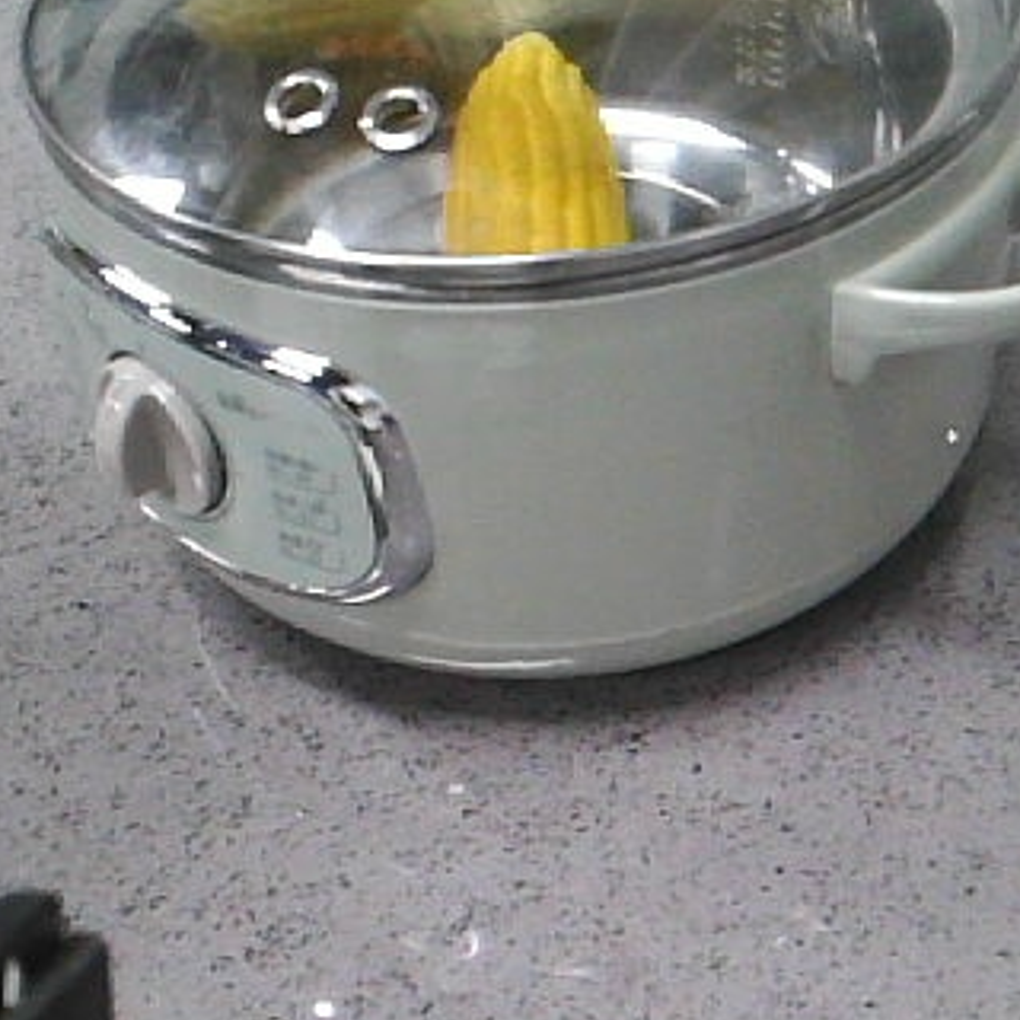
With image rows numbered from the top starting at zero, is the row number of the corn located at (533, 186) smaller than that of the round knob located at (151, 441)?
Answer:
yes
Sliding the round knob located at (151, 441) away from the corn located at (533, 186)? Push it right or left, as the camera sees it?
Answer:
left
